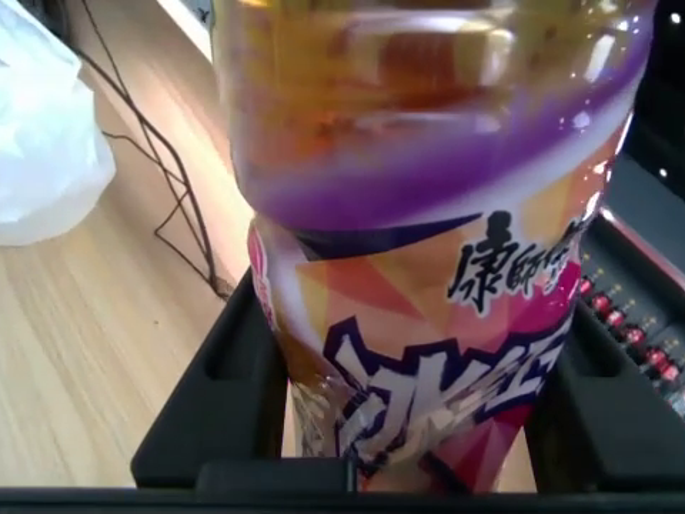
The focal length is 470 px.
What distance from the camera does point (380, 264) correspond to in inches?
2.55

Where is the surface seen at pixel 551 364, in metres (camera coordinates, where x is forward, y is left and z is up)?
(0.080, -0.037, -0.019)

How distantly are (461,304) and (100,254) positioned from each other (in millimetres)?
392

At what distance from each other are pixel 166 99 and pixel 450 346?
676 mm

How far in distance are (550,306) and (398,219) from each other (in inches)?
1.18

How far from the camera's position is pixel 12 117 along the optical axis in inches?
11.42

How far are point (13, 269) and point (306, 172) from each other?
32.2cm

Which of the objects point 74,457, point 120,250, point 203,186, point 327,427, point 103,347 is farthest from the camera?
point 203,186

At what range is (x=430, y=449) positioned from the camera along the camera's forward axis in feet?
0.272

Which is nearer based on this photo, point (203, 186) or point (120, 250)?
point (120, 250)

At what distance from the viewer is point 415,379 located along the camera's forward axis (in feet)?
0.242

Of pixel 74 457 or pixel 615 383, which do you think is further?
pixel 74 457

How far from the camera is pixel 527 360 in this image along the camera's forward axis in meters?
0.076

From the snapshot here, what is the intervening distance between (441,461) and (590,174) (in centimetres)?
5.6

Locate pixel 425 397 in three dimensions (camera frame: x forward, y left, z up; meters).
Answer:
(0.076, -0.014, -0.023)

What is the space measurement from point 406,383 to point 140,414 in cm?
27.3

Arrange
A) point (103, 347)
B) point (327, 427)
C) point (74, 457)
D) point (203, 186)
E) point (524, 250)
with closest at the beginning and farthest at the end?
point (524, 250) < point (327, 427) < point (74, 457) < point (103, 347) < point (203, 186)

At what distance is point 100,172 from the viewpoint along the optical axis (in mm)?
330

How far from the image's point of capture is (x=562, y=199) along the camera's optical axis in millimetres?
63

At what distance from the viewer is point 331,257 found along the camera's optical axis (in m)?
0.066

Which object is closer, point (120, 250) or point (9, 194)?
point (9, 194)

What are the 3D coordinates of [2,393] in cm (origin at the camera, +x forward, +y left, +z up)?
(23.9, 17.0, -6.8)

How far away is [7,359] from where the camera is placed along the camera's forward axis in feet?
0.842
